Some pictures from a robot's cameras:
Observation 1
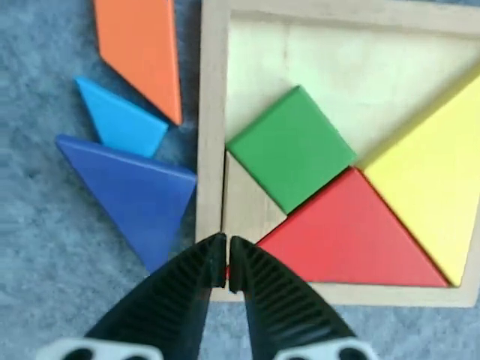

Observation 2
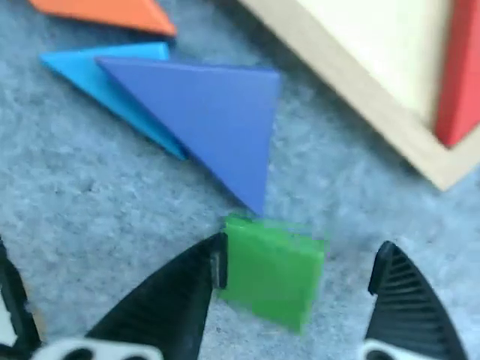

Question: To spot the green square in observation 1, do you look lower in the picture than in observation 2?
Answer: No.

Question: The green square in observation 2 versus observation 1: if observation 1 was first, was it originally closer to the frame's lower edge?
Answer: No.

